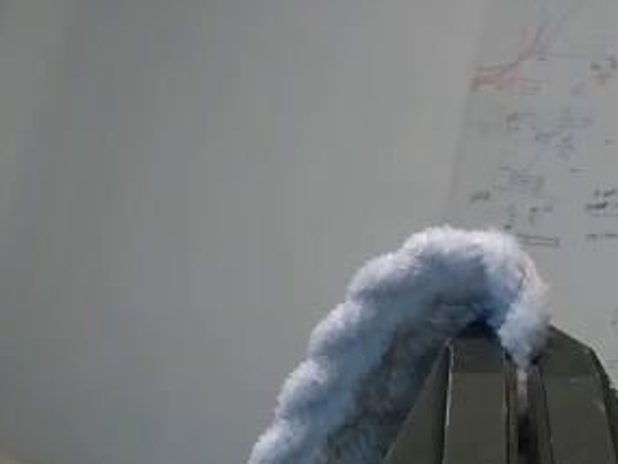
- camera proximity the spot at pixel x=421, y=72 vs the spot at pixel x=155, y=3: the spot at pixel x=421, y=72
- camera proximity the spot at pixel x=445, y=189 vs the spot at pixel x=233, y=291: the spot at pixel x=445, y=189
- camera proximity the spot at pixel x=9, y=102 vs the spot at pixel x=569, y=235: the spot at pixel x=569, y=235
